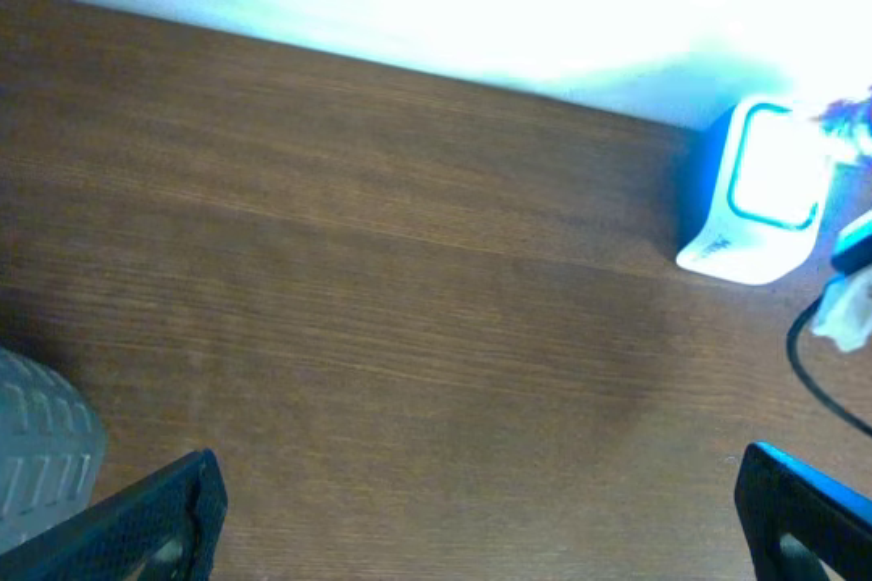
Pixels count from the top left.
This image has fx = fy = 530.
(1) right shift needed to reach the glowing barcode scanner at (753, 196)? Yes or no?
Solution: yes
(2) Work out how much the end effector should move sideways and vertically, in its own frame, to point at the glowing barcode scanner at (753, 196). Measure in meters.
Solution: right: 0.196 meters, down: 0.033 meters
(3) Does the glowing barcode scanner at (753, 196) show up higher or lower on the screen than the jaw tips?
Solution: higher
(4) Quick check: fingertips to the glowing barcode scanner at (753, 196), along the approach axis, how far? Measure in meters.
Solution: 0.305 meters
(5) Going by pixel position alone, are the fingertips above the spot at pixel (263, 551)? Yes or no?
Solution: yes
